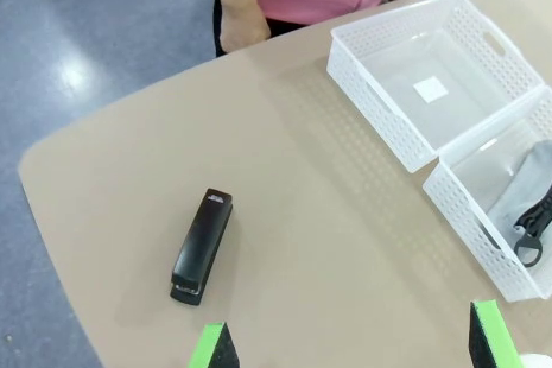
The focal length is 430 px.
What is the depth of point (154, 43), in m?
1.661
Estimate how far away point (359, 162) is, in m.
0.547
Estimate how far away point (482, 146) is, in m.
0.606
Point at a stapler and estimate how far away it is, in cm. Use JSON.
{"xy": [200, 247], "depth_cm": 40.1}
